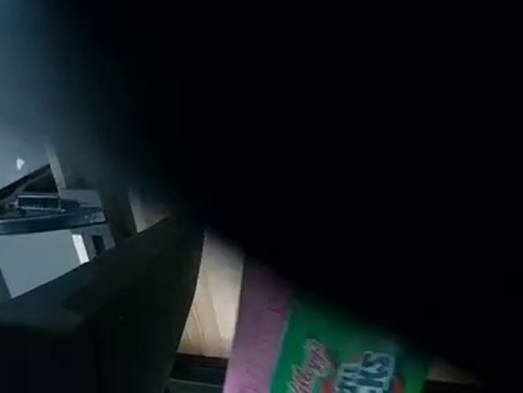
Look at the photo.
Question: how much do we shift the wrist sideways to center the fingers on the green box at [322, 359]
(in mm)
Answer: Left by 4 millimeters.

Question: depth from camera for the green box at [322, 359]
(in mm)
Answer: Approximately 82 millimeters.

